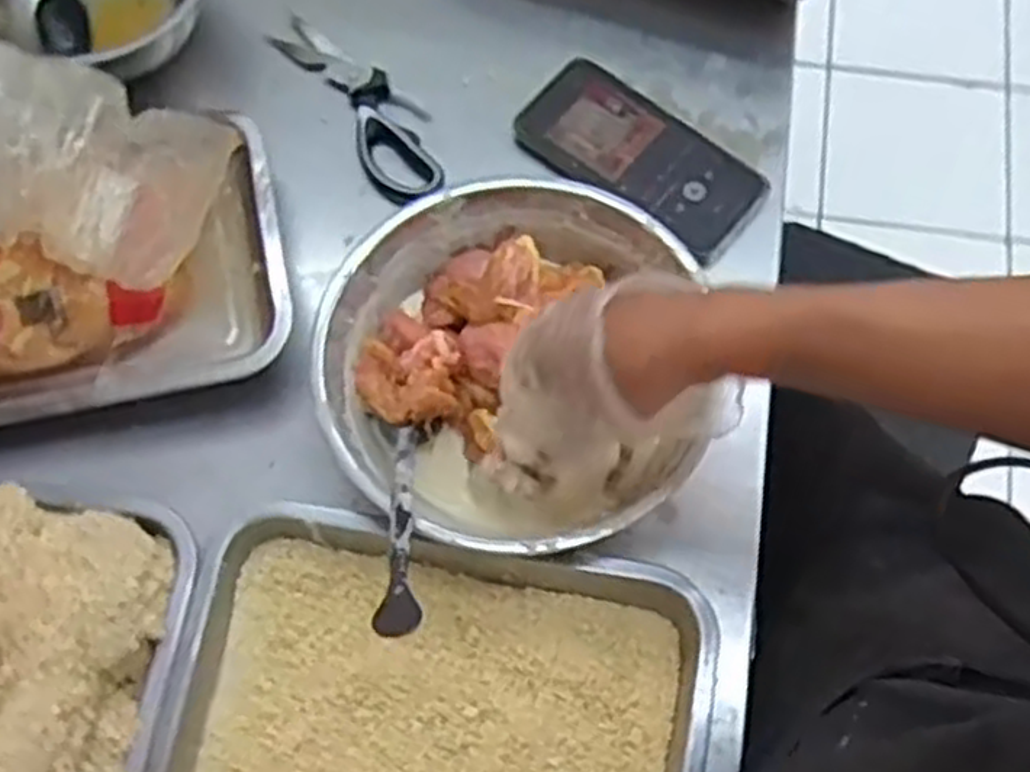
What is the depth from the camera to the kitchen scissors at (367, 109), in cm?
71.4
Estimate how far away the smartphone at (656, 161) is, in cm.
69.6
